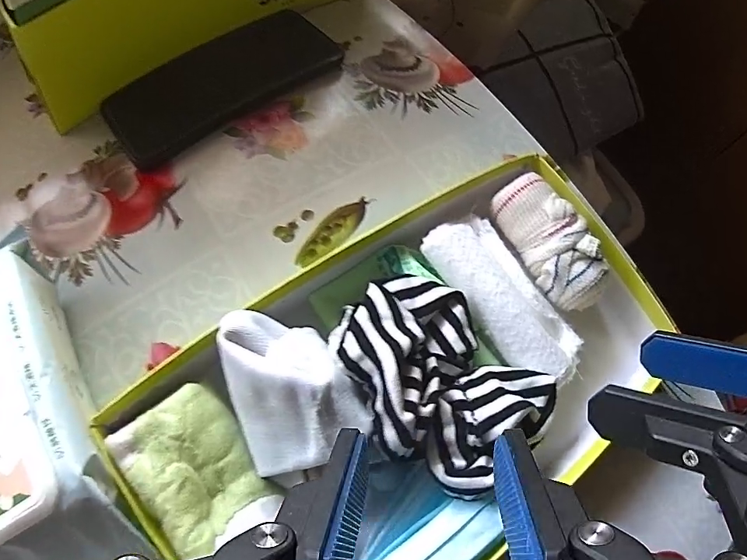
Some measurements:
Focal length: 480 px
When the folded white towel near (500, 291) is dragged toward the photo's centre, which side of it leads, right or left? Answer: left
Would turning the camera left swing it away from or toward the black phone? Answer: toward
